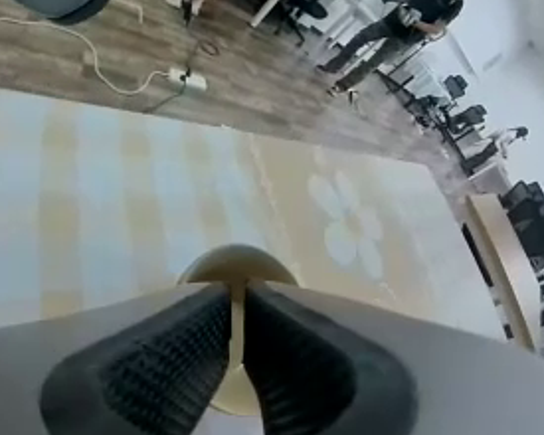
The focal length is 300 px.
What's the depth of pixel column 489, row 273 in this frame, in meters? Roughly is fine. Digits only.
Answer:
1.3
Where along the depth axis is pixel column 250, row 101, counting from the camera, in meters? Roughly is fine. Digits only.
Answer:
1.9
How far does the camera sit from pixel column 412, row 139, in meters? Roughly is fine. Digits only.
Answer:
4.3
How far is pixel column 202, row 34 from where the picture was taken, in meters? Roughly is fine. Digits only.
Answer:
1.9
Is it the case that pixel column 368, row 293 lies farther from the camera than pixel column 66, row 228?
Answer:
yes
